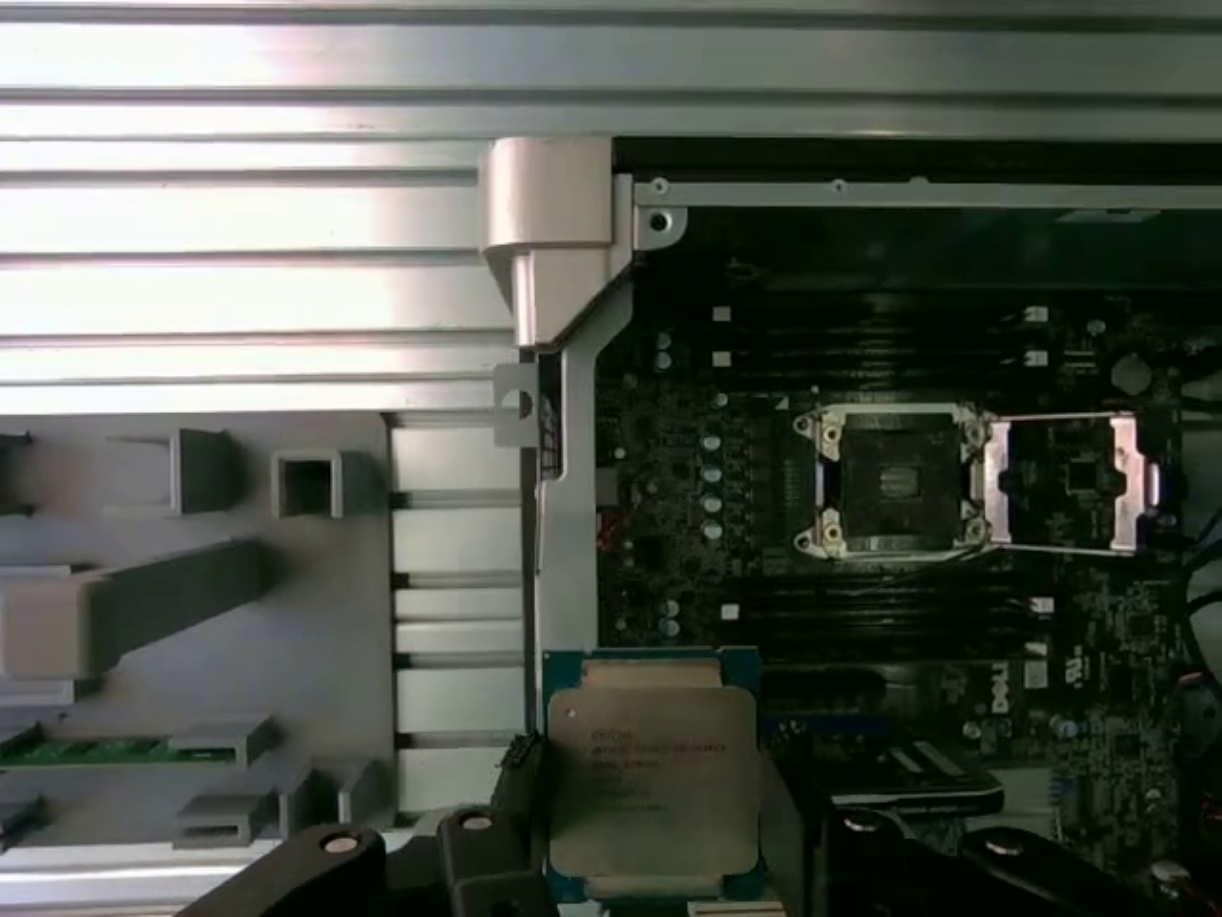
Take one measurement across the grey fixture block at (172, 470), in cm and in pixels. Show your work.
Actual span ≈ 3.5 cm
Edges: (172, 434), (172, 516)
Span in the image = 516 − 434 = 82 px
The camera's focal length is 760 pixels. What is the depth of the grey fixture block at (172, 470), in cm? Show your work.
Depth = focal length × actual span ÷ span in the image = 760 × 3.5 ÷ 82 = 32.4 cm
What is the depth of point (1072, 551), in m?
0.360
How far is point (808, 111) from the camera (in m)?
0.380
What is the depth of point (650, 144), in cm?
20.6
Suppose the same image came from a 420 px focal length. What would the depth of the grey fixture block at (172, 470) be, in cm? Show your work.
Depth = focal length × actual span ÷ span in the image = 420 × 3.5 ÷ 82 = 17.9 cm
